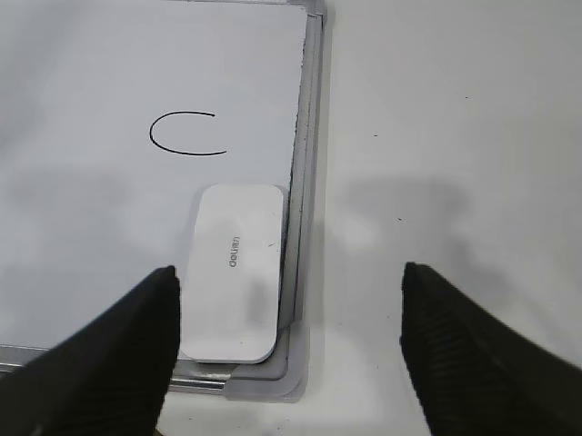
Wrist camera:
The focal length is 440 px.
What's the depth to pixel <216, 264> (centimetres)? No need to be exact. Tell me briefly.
Relative to the camera, pixel <216, 264> sits at a depth of 29 cm.
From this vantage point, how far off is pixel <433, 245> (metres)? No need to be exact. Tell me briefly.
The distance between the lens and pixel <433, 245> is 0.35 m.
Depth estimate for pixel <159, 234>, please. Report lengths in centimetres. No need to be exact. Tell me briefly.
Pixel <159, 234> appears at a camera distance of 34 cm.
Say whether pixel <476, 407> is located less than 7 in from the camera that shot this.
yes
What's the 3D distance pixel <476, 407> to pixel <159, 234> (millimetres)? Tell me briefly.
The distance of pixel <476, 407> from pixel <159, 234> is about 293 mm.
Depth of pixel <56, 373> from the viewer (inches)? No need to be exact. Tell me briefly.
Seen from the camera, pixel <56, 373> lies at a depth of 3 in.
